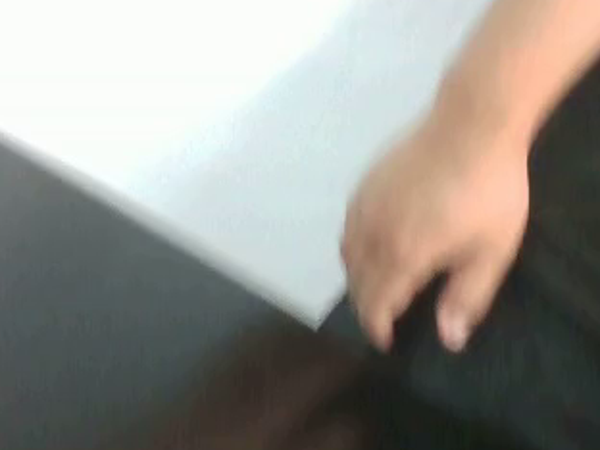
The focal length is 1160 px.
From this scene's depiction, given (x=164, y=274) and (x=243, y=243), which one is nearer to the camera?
(x=164, y=274)

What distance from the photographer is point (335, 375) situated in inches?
21.26

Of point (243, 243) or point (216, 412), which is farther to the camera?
point (243, 243)

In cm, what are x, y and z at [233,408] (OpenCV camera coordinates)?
(-2.7, 7.5, 47.1)

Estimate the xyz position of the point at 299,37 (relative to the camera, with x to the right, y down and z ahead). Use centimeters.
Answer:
(-0.1, -10.8, 67.0)

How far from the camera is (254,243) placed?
0.73m

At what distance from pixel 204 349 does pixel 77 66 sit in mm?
227

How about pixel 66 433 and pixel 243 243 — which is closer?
pixel 66 433

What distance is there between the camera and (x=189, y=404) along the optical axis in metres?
0.46

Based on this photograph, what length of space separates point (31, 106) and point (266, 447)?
11.38 inches

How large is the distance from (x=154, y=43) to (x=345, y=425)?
26.2 centimetres

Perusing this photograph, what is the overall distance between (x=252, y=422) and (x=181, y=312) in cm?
7.0

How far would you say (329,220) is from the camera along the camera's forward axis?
0.74 metres

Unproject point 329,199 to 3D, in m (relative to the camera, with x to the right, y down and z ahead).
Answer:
(0.019, -0.016, 0.731)

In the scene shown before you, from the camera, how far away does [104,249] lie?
529 mm

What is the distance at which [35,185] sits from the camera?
0.55 metres

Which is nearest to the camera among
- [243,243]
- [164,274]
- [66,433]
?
[66,433]

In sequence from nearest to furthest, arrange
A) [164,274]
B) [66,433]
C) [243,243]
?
[66,433] < [164,274] < [243,243]

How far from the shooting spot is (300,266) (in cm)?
74.1

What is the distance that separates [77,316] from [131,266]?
6.1 centimetres

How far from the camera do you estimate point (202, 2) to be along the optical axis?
0.65 m

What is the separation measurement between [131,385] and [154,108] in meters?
0.26

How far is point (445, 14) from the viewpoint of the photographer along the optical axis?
68.1 cm
